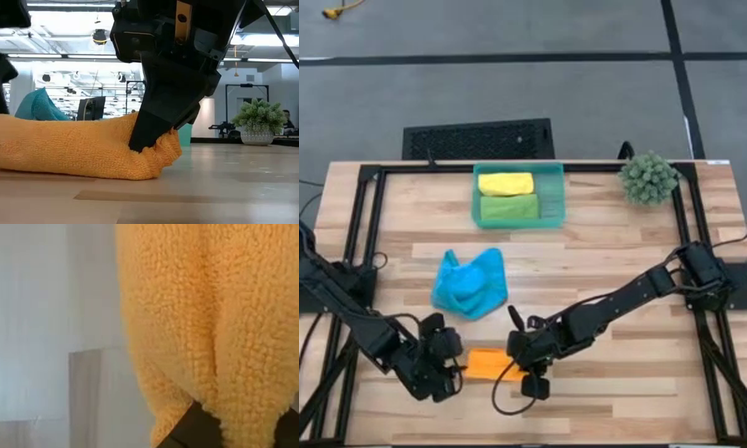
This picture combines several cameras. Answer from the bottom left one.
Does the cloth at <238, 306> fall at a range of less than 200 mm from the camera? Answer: Yes.
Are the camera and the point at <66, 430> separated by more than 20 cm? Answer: No.
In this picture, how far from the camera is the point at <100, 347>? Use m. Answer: Looks like 0.147 m.
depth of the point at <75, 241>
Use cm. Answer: It's roughly 15.9 cm from the lens.
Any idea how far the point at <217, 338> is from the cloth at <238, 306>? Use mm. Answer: That's roughly 9 mm.
